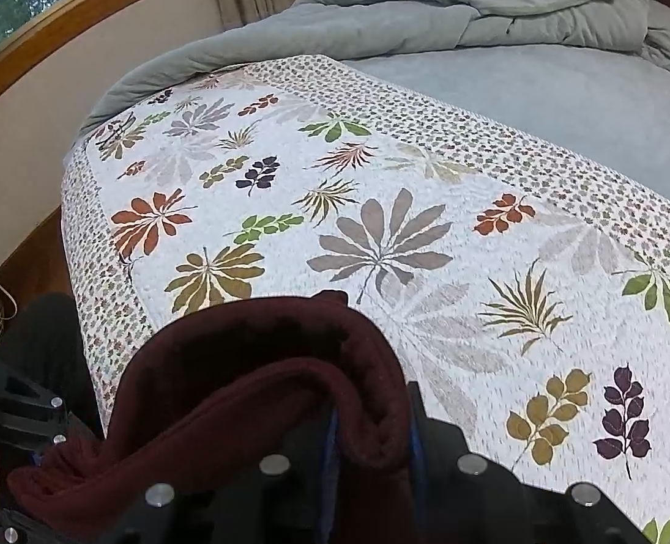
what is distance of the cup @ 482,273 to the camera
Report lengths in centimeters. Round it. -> Not in view.
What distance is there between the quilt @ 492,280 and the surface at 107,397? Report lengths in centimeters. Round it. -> 49cm.
